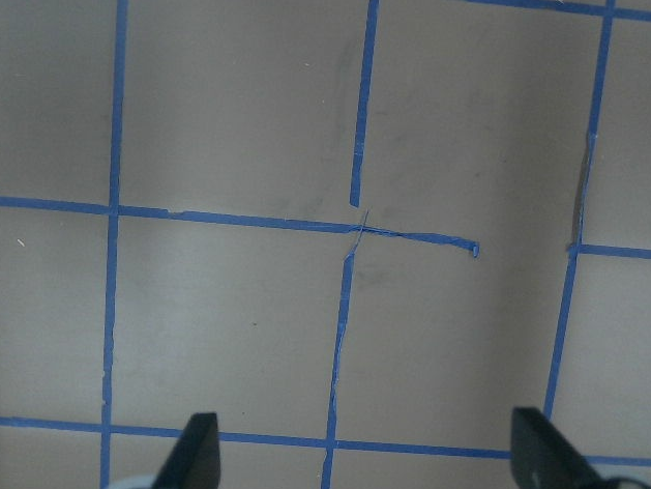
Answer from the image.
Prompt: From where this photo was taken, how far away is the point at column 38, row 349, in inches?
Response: 19.9 inches.

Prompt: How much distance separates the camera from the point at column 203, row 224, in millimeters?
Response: 494 millimeters.

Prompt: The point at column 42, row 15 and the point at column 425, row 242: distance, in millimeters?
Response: 439 millimeters.

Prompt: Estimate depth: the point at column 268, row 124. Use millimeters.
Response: 482 millimeters.

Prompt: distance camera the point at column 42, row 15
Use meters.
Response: 0.464 meters.

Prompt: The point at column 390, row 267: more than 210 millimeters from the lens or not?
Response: Yes.

